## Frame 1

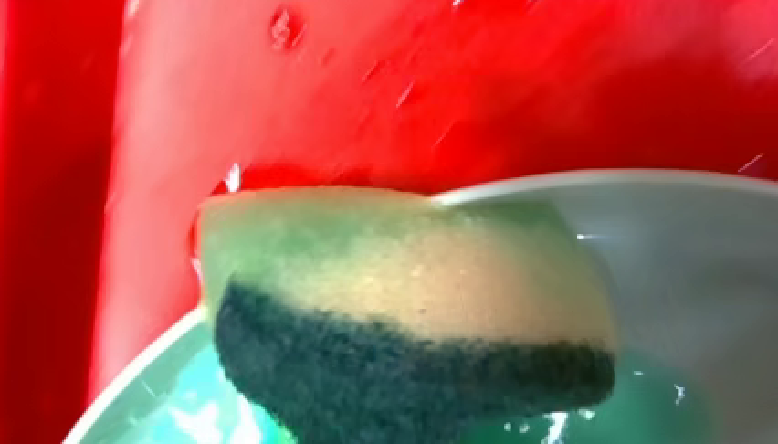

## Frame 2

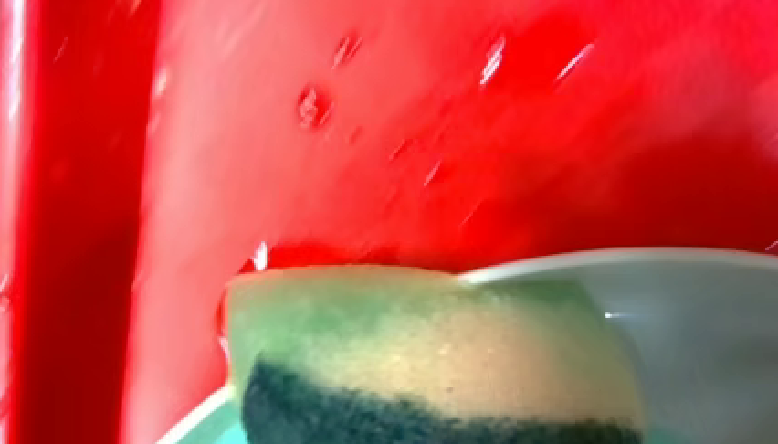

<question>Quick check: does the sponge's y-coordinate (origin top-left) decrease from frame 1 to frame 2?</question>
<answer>No.</answer>
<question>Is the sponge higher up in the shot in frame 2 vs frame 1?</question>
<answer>No.</answer>
